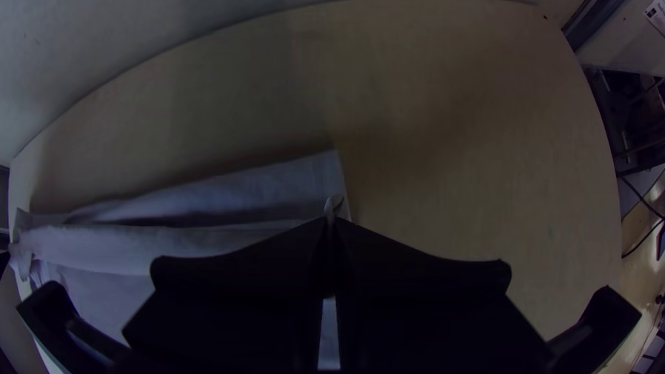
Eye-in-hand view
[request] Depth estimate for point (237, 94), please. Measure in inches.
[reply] around 7.2in
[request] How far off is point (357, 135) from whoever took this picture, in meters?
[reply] around 0.172m
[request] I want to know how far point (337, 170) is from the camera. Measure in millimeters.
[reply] around 162mm
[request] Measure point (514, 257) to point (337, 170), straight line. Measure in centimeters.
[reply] around 15.2cm
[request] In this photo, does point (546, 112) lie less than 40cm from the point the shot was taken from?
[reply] yes
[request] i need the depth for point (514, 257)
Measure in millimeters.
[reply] around 154mm
